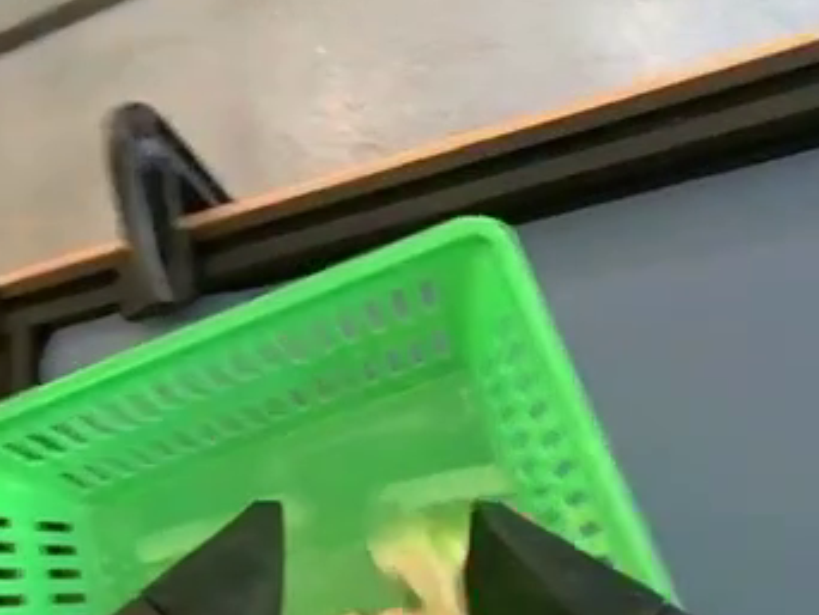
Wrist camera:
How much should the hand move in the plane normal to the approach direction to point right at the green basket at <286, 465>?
1.3 cm to the left, 3.6 cm down
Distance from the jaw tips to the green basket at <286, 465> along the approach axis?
11.1 cm
